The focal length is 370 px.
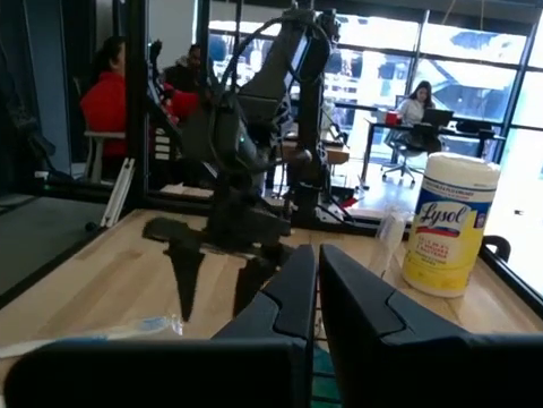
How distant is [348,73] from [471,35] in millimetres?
1244

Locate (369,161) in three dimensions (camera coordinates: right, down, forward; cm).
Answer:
(96.6, -41.8, 356.7)

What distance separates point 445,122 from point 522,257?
4.666ft

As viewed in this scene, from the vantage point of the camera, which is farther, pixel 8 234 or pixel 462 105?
pixel 462 105

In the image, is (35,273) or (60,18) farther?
(60,18)

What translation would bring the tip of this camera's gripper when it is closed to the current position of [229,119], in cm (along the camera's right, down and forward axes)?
(-5.5, -9.7, 23.9)

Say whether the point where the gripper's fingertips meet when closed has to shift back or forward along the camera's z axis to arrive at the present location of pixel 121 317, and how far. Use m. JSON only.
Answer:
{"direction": "forward", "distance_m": 0.338}

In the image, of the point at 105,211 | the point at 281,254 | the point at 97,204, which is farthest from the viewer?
the point at 97,204

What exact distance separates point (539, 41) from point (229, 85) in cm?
438.1

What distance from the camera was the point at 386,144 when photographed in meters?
3.579

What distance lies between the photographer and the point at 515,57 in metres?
3.516

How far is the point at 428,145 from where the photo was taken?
3453mm

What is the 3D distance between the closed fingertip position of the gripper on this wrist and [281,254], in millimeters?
298

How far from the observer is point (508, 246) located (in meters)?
0.708

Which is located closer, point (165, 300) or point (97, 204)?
point (165, 300)

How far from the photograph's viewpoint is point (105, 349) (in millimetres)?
35

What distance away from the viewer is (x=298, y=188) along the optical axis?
77.2cm

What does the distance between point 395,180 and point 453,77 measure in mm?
1225

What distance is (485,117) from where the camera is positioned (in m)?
3.724

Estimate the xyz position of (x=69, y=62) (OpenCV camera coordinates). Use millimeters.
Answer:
(-1880, -1315, 3471)

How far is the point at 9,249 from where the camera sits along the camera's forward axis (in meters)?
2.259

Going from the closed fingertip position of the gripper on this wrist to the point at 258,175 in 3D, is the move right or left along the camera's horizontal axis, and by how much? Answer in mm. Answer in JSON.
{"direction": "left", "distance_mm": 29}

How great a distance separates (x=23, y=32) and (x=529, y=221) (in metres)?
4.686

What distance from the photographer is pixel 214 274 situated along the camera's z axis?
560 mm

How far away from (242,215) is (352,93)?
3716 millimetres

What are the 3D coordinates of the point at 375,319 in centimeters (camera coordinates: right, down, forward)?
(1.8, 2.0, 6.4)

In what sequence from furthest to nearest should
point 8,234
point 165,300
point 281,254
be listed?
point 8,234
point 165,300
point 281,254
